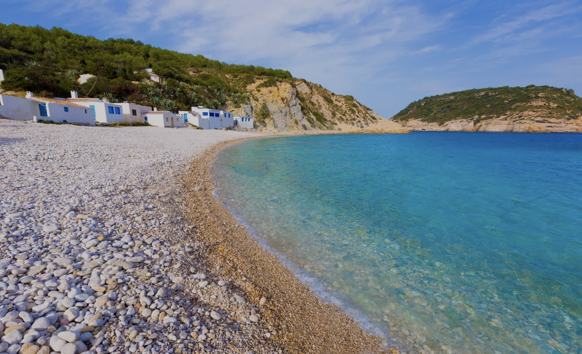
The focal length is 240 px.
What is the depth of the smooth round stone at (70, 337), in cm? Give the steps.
Edges: (57, 335), (79, 335)
Actual size ~ 23.2 cm
Size in the image = 79 - 57 = 22 px
Depth = focal length * actual size / size in the image = 240 * 23.2 / 22 = 253.1 cm
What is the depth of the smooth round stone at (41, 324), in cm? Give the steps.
Edges: (32, 324), (50, 324)
Actual size ~ 20.0 cm
Size in the image = 50 - 32 = 18 px
Depth = focal length * actual size / size in the image = 240 * 20.0 / 18 = 266.7 cm
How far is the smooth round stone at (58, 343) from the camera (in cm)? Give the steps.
Edges: (50, 337), (62, 346)
Actual size ~ 14.9 cm
Size in the image = sqrt((62 - 50)**2 + (346 - 337)**2) = 15 px
Depth = focal length * actual size / size in the image = 240 * 14.9 / 15 = 238.4 cm
